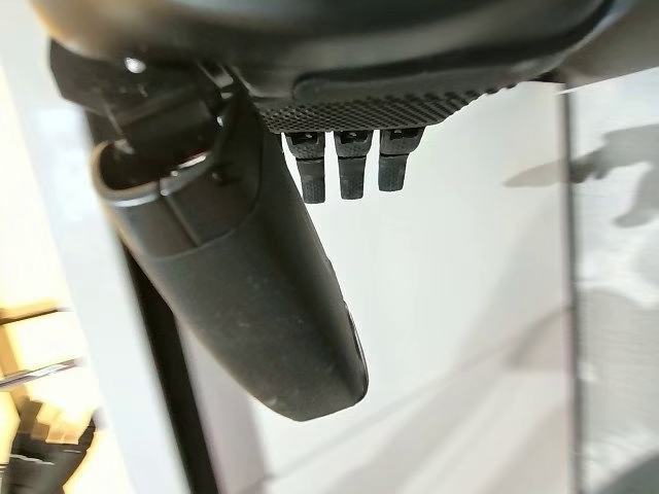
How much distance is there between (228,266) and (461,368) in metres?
0.527

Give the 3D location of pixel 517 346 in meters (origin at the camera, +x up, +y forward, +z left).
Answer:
(-0.170, 0.597, -0.360)

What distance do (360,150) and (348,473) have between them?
14.85 inches

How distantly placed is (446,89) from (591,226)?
81.8 cm

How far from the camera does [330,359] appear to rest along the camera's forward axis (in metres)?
0.077

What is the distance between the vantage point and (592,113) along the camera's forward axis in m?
0.631

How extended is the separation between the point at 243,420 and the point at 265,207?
29.5 centimetres

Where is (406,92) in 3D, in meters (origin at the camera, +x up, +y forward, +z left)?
(0.033, 0.063, -0.015)

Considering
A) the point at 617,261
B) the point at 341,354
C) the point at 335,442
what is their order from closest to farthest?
the point at 341,354, the point at 335,442, the point at 617,261

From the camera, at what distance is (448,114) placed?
8.1cm

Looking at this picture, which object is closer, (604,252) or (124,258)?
(124,258)

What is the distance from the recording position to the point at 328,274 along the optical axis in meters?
0.075

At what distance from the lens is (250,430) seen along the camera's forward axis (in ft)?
0.974

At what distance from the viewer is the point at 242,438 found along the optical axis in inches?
11.48

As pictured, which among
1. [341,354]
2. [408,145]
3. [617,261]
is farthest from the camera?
[617,261]

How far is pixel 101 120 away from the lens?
0.217 meters

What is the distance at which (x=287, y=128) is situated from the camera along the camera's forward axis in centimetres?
8.7

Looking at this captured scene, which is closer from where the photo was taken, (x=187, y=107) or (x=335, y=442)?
(x=187, y=107)

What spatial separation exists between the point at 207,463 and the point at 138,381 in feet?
0.321

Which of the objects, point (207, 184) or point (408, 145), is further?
point (408, 145)

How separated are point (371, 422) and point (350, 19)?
42.4 centimetres

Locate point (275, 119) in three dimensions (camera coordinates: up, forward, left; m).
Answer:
(0.035, 0.080, 0.014)

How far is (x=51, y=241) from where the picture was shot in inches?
8.04
